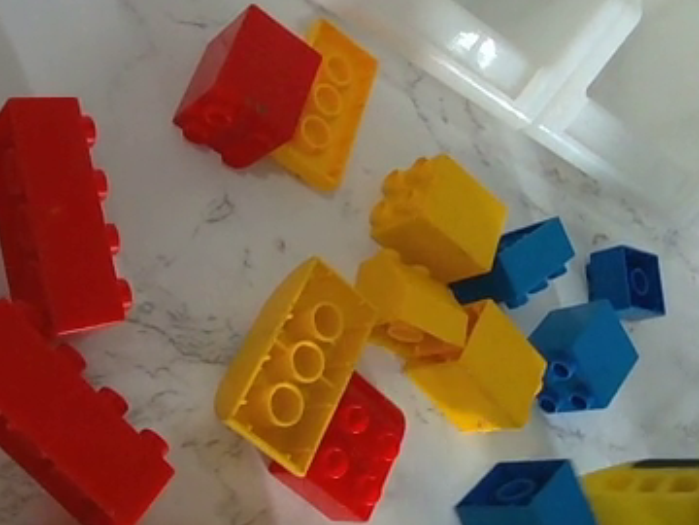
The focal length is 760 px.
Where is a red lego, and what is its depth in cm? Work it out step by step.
Position in the image: (245, 100)
Opposite edges: (213, 148), (288, 30)
Apparent span = √((288 − 213)² + (148 − 30)²) = 140 px
Real span ≈ 4.8 cm
Distance from the camera = focal length × real span / apparent span = 760 × 4.8 / 140 = 26.1 cm
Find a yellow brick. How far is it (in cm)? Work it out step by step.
Position in the image: (435, 212)
Opposite edges: (384, 181), (494, 251)
Apparent span = √((494 − 384)² + (251 − 181)²) = 130 px
Real span ≈ 5.1 cm
Distance from the camera = focal length × real span / apparent span = 760 × 5.1 / 130 = 29.8 cm
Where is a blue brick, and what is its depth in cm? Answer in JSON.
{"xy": [529, 502], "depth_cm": 24.5}
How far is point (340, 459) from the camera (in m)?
0.240
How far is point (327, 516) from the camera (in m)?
0.255
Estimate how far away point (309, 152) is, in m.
0.282
